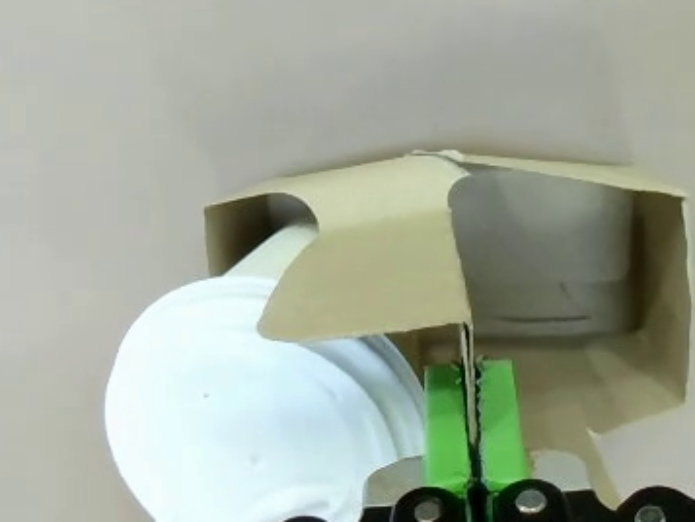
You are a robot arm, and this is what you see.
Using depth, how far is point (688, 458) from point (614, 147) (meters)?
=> 0.17 m
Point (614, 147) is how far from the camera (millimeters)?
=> 311 mm
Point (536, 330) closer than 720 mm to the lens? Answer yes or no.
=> yes
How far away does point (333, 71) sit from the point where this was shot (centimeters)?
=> 33 cm
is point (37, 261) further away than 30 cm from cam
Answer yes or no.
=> yes
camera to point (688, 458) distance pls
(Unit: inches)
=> 13 in
